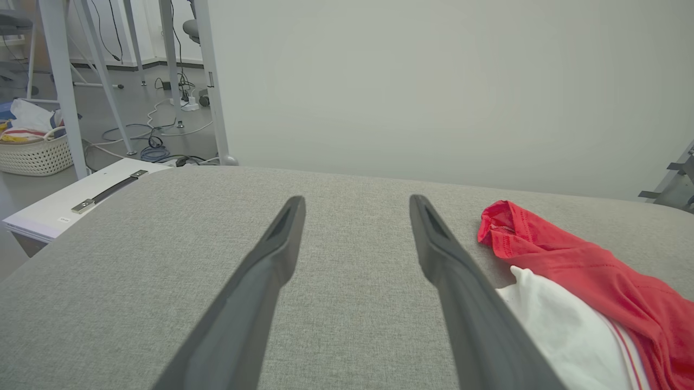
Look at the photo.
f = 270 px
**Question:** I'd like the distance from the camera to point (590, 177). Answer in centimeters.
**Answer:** 67.7 cm

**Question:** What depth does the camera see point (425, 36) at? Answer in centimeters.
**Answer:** 52.6 cm

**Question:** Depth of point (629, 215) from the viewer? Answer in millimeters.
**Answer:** 429 mm

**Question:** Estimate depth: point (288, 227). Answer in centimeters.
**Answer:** 8.5 cm

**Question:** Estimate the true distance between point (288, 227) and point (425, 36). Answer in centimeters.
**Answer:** 57.0 cm

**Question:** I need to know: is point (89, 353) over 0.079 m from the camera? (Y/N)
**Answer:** Y

